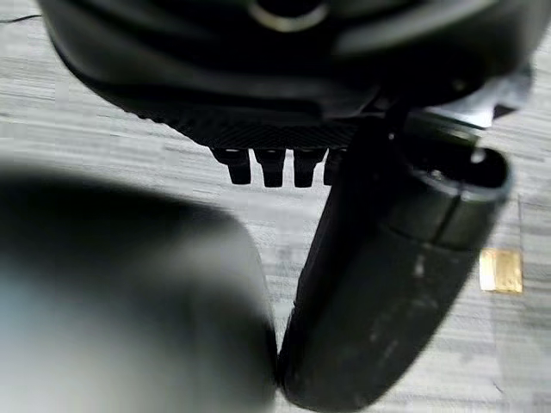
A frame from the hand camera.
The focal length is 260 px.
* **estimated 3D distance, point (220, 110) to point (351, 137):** 1.3in
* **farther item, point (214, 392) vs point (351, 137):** Point (214, 392)
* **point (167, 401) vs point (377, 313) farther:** Point (167, 401)
